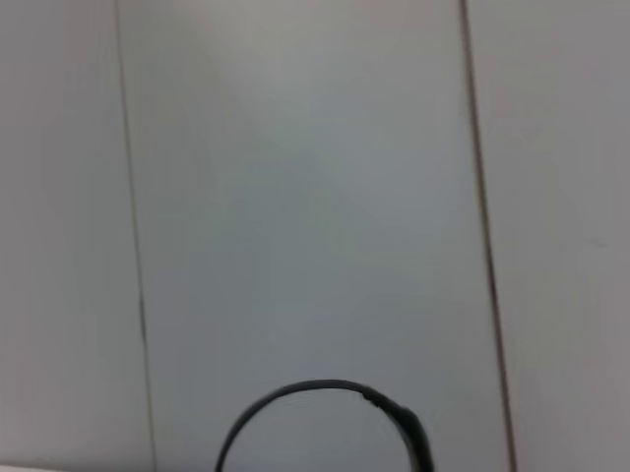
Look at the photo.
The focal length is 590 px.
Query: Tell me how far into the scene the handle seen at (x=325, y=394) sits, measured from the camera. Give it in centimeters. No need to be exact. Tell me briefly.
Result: 57 centimeters or so.
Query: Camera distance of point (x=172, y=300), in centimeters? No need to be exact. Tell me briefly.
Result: Approximately 65 centimeters.
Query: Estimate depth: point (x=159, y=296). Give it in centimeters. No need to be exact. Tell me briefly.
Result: Estimated at 66 centimeters.
